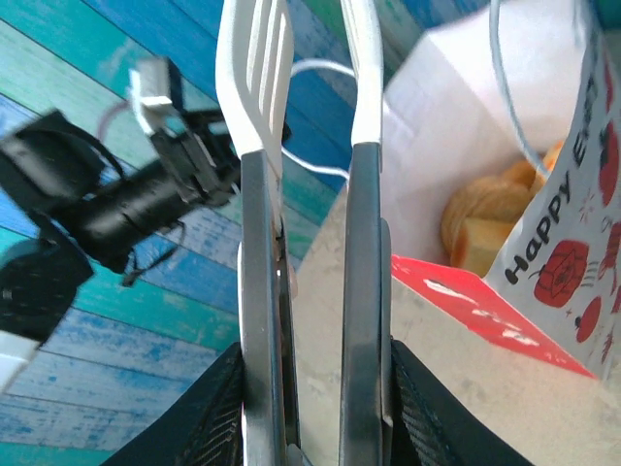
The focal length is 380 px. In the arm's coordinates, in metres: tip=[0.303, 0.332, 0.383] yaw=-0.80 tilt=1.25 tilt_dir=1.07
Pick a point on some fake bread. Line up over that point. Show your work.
Fake bread: at (490, 198)
Spot straight below the gripper: (316, 360)
Offset right in the image ≈ 0.008 m
Offset up in the image ≈ 0.196 m
Image right, in the arm's axes = (cos(yaw), sin(yaw)) = (cos(-0.80), sin(-0.80)) = (0.697, -0.717)
Image up, in the arm's axes = (-sin(yaw), cos(yaw)) = (0.717, 0.697)
Move = offset right · image right + offset up · image up = 0.008 · (0.697, -0.717) + 0.196 · (0.717, 0.697) = (0.146, 0.131) m
New position = tip + move = (0.303, 0.332) + (0.146, 0.131) = (0.449, 0.463) m
Length of the move = √(0.146² + 0.131²) = 0.196 m
Lined up before moving (within 0.02 m)? 0.196 ≥ 0.02, so no
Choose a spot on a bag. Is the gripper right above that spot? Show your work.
Bag: at (546, 303)
Spot straight below the gripper: (316, 360)
Offset right in the image ≈ 0.023 m
Offset up in the image ≈ 0.077 m
Image right, in the arm's axes = (cos(yaw), sin(yaw)) = (cos(-0.80), sin(-0.80)) = (0.697, -0.717)
Image up, in the arm's axes = (-sin(yaw), cos(yaw)) = (0.717, 0.697)
Move = offset right · image right + offset up · image up = 0.023 · (0.697, -0.717) + 0.077 · (0.717, 0.697) = (0.071, 0.037) m
New position = tip + move = (0.303, 0.332) + (0.071, 0.037) = (0.374, 0.369) m
Length of the move = √(0.071² + 0.037²) = 0.080 m
Lined up (within 0.02 m)? 0.080 ≥ 0.02, so no
